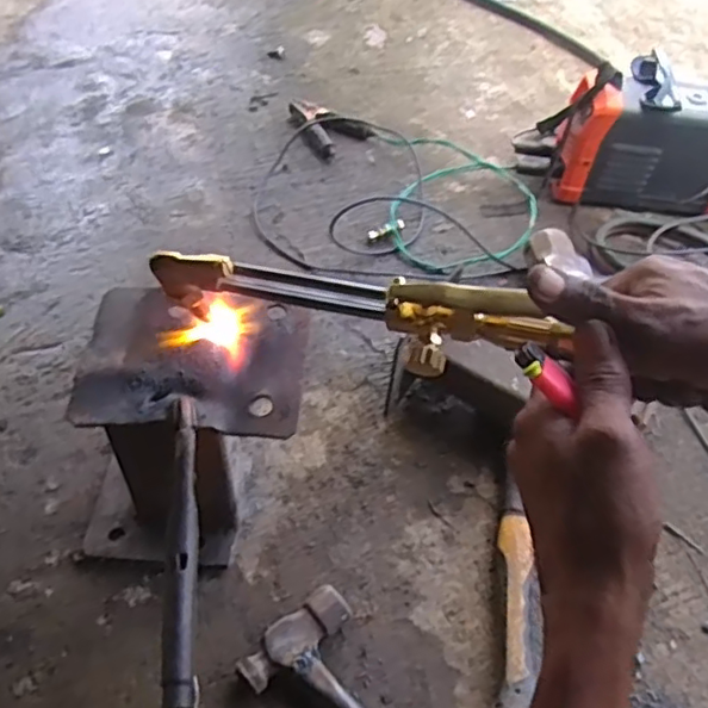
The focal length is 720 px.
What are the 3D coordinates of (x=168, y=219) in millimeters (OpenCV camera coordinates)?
(-249, -180, 963)

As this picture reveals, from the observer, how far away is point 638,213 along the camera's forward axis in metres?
1.026

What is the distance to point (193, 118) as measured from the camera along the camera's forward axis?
1107mm

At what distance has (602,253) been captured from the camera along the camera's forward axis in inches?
37.05

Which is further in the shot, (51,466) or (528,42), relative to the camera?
(528,42)

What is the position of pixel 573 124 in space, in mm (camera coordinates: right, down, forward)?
(299, -312, 975)

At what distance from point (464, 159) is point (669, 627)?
69.3 centimetres

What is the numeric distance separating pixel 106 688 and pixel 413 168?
75.1 cm

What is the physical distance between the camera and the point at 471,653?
0.637 m

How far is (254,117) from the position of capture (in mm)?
1113

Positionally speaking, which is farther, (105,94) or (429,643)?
(105,94)

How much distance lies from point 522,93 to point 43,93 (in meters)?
0.767

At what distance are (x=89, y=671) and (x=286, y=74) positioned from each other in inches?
37.00

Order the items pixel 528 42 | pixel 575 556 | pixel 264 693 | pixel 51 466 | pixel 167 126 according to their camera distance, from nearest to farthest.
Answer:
1. pixel 575 556
2. pixel 264 693
3. pixel 51 466
4. pixel 167 126
5. pixel 528 42

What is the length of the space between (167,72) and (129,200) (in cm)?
31.2

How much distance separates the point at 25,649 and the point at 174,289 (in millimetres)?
373

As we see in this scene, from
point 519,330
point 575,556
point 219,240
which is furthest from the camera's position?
point 219,240

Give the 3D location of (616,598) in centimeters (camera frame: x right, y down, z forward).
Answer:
(11.0, 10.2, 30.0)

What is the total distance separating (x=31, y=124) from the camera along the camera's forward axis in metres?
1.063

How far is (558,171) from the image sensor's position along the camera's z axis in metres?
0.993

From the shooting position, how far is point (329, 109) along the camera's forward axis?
3.627 feet

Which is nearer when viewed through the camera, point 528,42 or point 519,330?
point 519,330

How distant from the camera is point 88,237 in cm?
93.7
